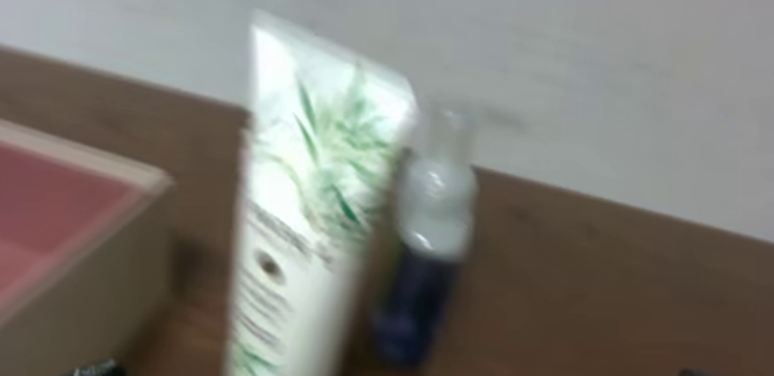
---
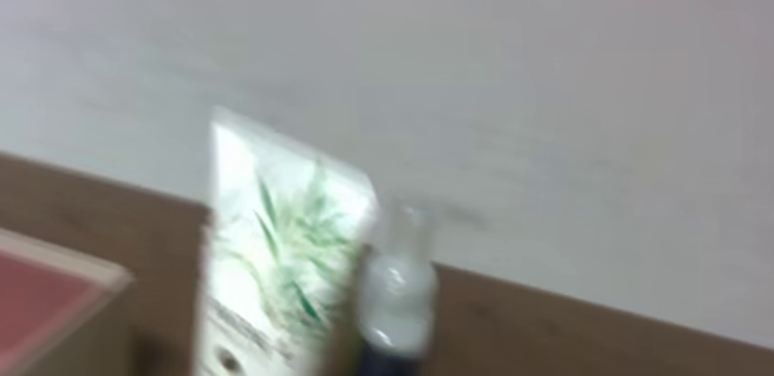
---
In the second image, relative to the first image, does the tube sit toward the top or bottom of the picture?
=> Bottom
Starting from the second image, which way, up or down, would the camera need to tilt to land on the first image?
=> Down
